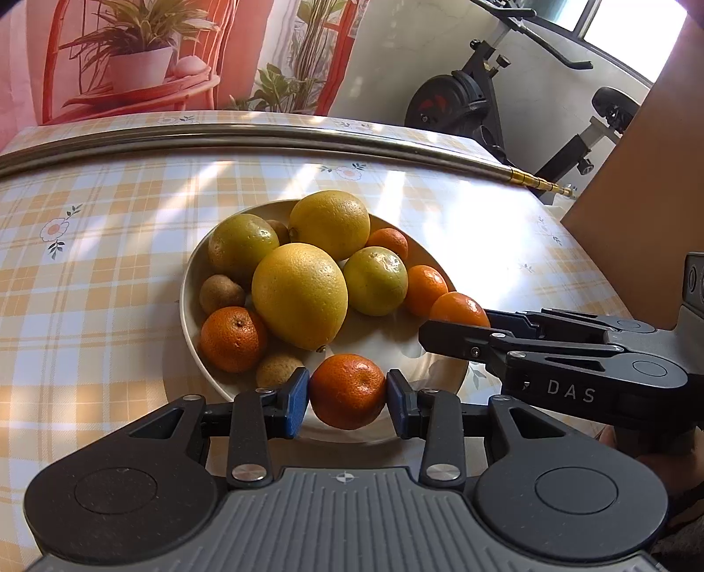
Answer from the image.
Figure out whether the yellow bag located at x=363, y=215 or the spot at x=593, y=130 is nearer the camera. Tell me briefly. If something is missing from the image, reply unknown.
unknown
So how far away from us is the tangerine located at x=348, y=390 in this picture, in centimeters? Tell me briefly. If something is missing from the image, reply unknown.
The depth of the tangerine located at x=348, y=390 is 12.5 centimetres.
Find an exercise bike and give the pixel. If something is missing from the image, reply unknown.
x=484, y=97
